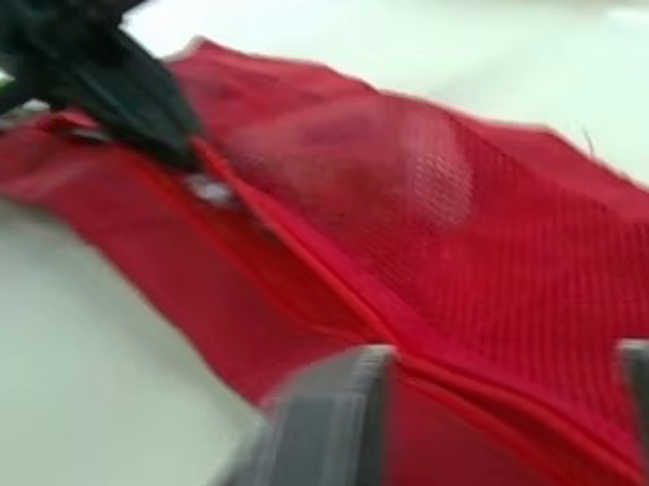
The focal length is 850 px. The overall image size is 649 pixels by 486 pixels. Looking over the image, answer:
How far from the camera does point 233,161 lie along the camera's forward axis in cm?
36.8

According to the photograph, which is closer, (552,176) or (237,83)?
(552,176)

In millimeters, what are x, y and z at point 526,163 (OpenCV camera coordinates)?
(82, -32, 342)

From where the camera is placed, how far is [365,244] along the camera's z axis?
309mm

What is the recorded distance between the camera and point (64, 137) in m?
0.424

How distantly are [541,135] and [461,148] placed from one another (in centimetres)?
3.8

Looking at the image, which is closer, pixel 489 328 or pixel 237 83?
pixel 489 328

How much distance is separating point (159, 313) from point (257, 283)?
3.9 centimetres

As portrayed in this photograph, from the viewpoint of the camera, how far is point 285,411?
0.077 m

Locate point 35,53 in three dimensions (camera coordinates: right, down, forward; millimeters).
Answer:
(-118, -77, 373)

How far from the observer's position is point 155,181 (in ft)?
1.223

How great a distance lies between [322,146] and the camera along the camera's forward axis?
37.1cm

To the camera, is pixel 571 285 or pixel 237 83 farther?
pixel 237 83

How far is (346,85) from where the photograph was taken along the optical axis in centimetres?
43.6

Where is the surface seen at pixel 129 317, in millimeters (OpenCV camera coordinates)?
(-71, 28, 318)

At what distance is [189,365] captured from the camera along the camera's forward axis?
28.6 centimetres

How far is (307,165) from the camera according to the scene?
1.176ft

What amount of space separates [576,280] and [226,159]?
0.534 ft

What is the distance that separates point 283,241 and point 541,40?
0.264 meters

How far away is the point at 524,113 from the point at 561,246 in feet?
0.430

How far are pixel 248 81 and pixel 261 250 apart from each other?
17.3 centimetres
